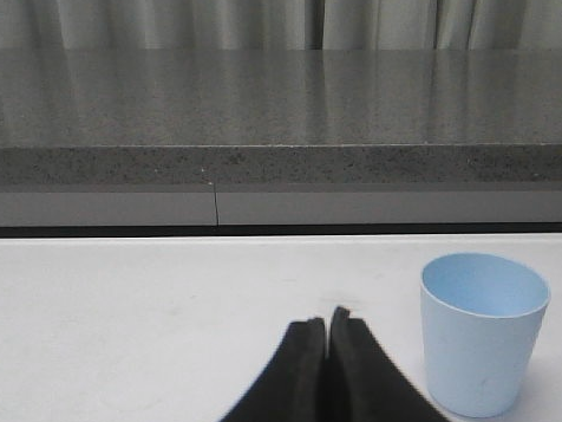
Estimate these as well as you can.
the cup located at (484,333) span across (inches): 3
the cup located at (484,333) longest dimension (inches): 4
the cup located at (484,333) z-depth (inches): 13
